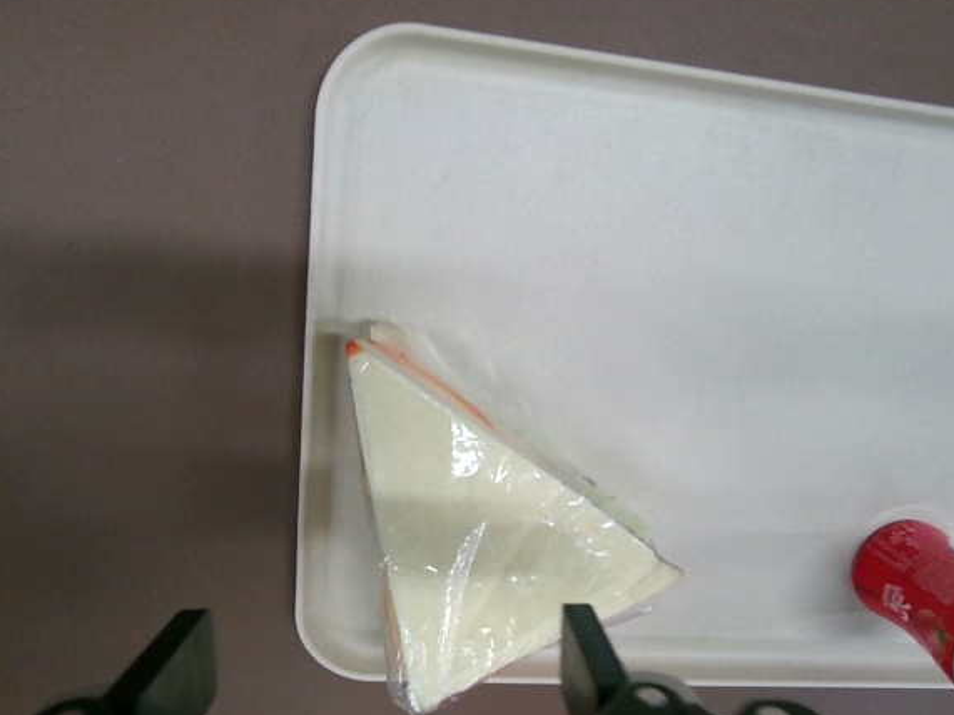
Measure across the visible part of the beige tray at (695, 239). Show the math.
True size: about 27.0 cm
Opposite edges: (650, 668), (670, 65)
Size in the image = sqrt((670 - 650)^2 + (668 - 65)^2) = 603 px
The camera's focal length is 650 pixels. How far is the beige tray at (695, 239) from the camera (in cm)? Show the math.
Distance = focal length * true size / size in the image = 650 * 27.0 / 603 = 29.1 cm
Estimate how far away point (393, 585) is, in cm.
23.4
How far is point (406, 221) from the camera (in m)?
0.251
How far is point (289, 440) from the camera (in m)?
0.270
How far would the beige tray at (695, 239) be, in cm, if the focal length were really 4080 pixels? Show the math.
Distance = focal length * true size / size in the image = 4080 * 27.0 / 603 = 182.7 cm
